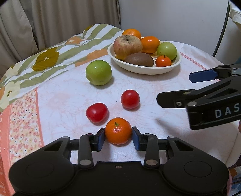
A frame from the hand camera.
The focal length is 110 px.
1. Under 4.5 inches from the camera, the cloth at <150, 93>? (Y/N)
N
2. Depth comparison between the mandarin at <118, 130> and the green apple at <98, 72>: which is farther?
the green apple
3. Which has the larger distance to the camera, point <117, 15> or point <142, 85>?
point <117, 15>
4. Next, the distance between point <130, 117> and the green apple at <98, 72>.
3.9 inches
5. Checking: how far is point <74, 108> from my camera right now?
7.8 inches
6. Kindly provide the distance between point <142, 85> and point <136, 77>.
1.2 inches
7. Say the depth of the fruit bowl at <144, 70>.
8.5 inches
